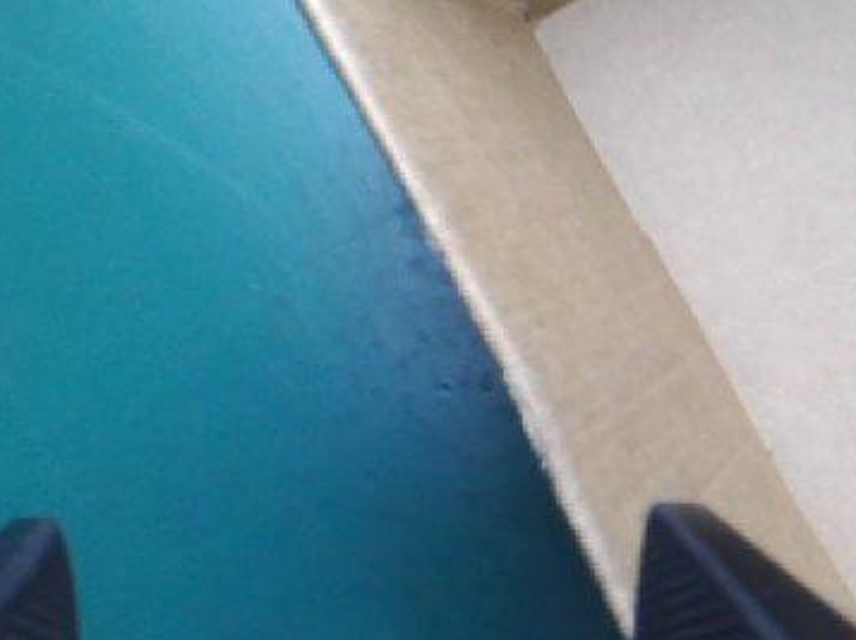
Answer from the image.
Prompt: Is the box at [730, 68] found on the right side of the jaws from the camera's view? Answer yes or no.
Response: yes

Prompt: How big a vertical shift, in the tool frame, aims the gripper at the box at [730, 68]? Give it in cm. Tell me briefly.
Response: I'd say 2.2 cm up.

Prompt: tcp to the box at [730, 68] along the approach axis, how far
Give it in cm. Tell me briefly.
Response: 17.4 cm forward.

